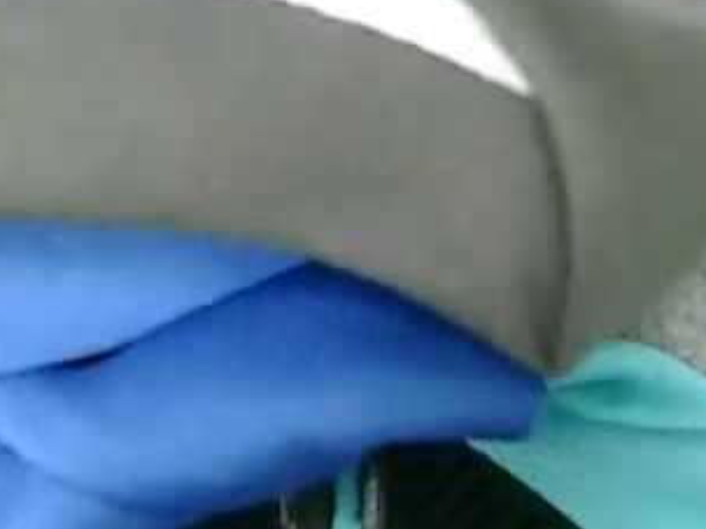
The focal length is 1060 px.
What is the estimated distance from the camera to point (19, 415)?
95mm

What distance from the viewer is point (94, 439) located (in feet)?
0.31

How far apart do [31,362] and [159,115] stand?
32mm

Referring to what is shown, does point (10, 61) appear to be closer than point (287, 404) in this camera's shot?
Yes

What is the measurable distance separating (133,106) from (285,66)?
1.0 cm

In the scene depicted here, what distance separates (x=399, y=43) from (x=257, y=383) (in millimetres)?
38

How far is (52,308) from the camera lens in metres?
0.09

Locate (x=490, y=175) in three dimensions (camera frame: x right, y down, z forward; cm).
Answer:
(1.0, -0.6, 7.4)

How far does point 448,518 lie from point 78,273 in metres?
0.04

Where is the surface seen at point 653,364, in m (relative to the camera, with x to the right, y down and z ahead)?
(0.038, 0.013, 0.133)

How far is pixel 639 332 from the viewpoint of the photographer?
13.7 centimetres

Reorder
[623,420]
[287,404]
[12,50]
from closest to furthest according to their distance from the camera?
[12,50] < [287,404] < [623,420]

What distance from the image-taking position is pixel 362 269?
79mm

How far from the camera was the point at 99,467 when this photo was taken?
94 mm

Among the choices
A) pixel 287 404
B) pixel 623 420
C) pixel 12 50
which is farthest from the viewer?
pixel 623 420

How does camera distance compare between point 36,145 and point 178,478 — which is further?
point 178,478

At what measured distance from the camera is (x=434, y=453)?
0.12 metres

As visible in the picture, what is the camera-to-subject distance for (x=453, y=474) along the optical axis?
11.3 centimetres

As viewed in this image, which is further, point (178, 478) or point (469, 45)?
point (178, 478)

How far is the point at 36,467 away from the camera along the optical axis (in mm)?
96

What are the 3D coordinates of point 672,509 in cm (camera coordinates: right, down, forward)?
(4.1, 3.1, 13.8)
